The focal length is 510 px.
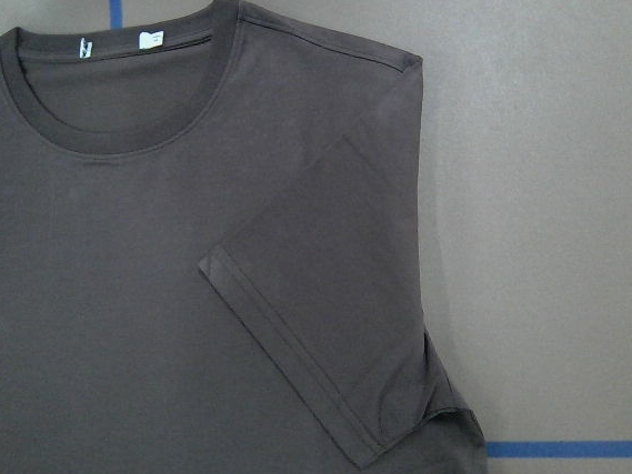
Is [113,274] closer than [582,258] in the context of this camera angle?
No

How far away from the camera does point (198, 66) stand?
380mm

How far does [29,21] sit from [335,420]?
0.387m

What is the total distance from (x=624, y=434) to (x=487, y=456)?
0.270 feet

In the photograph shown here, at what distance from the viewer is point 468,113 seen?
1.137ft

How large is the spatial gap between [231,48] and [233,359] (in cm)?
22.4

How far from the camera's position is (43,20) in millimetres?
404

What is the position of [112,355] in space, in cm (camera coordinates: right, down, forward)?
(-14.6, 8.5, 36.7)

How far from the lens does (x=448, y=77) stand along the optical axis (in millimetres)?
351

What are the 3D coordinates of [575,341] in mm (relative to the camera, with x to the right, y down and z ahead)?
(162, 65, 322)

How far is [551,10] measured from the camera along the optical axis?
0.344 metres

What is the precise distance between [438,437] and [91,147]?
321mm

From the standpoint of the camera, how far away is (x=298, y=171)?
14.15 inches

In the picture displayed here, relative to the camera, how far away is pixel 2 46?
1.331 ft

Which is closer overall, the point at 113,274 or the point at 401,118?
the point at 401,118

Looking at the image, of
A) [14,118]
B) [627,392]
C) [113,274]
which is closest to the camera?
[627,392]

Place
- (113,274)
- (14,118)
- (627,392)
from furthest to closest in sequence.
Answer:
1. (14,118)
2. (113,274)
3. (627,392)

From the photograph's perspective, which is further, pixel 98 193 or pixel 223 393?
pixel 98 193

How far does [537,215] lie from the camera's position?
33.3 cm

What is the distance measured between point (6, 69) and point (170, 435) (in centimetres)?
31.3

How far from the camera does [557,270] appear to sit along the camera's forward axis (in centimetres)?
32.8

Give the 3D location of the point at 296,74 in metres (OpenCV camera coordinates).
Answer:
(-0.014, -0.116, 0.367)

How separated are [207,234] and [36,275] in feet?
0.451
